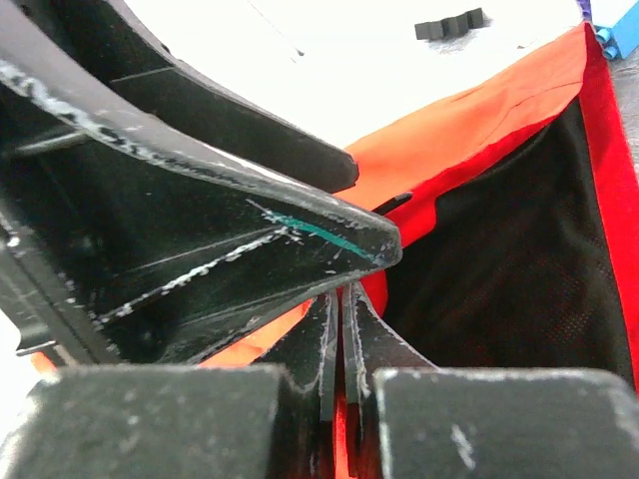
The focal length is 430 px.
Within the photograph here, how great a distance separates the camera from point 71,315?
0.10 metres

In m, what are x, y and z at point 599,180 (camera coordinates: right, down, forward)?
(0.179, -0.038, 0.264)

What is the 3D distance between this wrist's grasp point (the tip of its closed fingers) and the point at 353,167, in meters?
0.05

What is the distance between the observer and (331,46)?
700 mm

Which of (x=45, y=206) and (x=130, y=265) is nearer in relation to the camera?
(x=45, y=206)

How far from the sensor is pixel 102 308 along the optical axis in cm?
10.4

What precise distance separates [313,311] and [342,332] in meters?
0.01

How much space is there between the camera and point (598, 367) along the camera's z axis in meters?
0.22

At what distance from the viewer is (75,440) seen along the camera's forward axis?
3.2 centimetres

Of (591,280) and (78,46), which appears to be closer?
(78,46)

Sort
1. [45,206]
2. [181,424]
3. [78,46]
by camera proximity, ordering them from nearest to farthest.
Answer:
[181,424], [45,206], [78,46]

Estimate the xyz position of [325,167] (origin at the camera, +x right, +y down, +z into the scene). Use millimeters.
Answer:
(3, -28, 169)

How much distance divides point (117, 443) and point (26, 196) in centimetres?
7.1

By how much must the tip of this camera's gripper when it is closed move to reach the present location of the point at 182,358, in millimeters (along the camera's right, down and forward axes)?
(-44, 15, -32)

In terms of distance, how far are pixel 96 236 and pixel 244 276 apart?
0.120 ft

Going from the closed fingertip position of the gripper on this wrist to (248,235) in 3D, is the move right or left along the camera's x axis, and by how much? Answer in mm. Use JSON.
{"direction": "left", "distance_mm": 26}

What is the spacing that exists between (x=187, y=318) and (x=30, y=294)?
0.04m

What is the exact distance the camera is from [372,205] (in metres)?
0.40

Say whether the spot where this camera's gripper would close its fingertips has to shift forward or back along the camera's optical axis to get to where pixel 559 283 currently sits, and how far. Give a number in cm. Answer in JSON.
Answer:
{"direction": "forward", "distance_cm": 10.3}

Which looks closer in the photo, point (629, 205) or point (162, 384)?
point (162, 384)

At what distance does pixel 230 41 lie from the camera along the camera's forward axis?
79.3cm

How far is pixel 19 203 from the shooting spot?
83 millimetres

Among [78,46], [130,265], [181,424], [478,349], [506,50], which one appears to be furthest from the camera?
[506,50]

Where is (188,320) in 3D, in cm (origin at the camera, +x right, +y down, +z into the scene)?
(-3.6, 2.3, 12.2)

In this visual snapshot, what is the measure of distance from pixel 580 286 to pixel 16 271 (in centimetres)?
26.3

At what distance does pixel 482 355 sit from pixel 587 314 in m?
0.07

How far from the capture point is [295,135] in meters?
0.16
